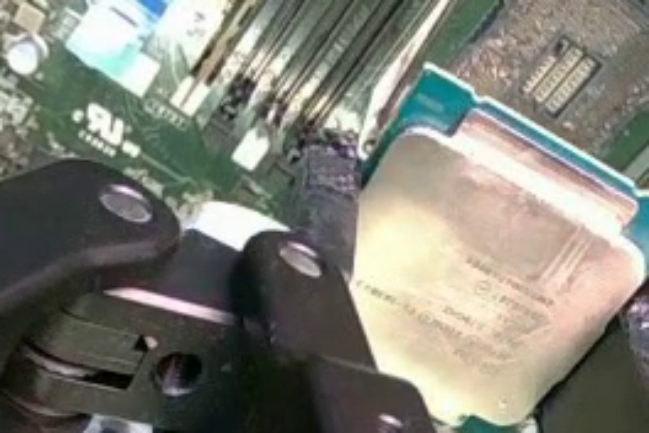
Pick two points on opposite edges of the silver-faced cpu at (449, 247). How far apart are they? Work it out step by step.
Actual size ~ 4.2 cm
Opposite edges: (360, 193), (595, 336)
Size in pixels = sqrt((595 - 360)**2 + (336 - 193)**2) = 275 px
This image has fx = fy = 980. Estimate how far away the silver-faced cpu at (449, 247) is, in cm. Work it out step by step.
Distance = focal length * actual size / size in pixels = 980 * 4.2 / 275 = 15.0 cm
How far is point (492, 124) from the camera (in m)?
0.136
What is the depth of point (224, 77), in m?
0.262
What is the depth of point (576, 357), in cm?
15.1
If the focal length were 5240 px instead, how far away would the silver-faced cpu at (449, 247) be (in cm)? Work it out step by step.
Distance = focal length * actual size / size in pixels = 5240 * 4.2 / 275 = 80.0 cm
